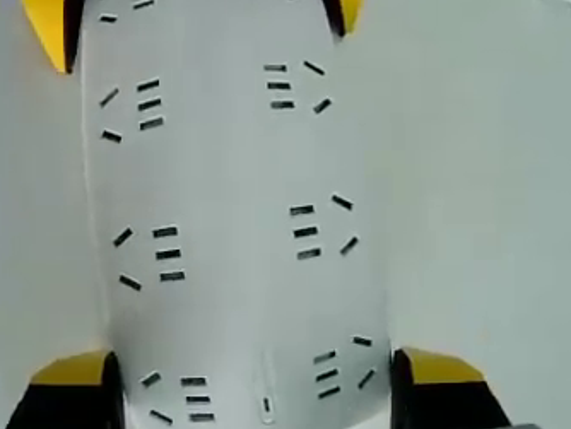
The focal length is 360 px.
Question: How far away does the surface at x=182, y=356 sit from the point where this was shot in centimeters? Just the number.
Answer: 10

Question: Tell me the distance between the surface at x=447, y=24 and the surface at x=141, y=325. (in centimeters) Just the number.
Answer: 19

Question: What's the length of the vector from the surface at x=551, y=205 to the surface at x=411, y=2 in centimeters? Just the number.
Answer: 13

Question: Which is farther out, the surface at x=411, y=2 or the surface at x=108, y=91?
Answer: surface at x=411, y=2

Question: hey which is further back, the surface at x=141, y=325 or the surface at x=447, y=24
Answer: surface at x=447, y=24

Question: What's the z-distance of the surface at x=551, y=205 from the camera in centimeters? Just the number.
Answer: 16

